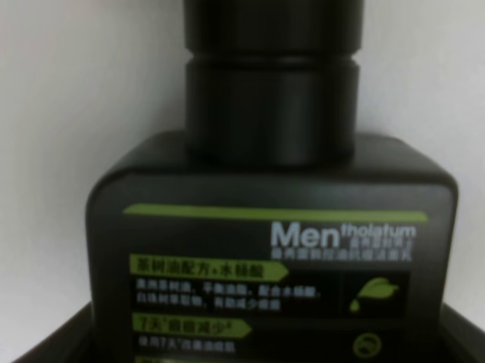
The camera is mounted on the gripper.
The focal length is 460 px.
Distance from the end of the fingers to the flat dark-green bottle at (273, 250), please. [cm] 5.6 centimetres
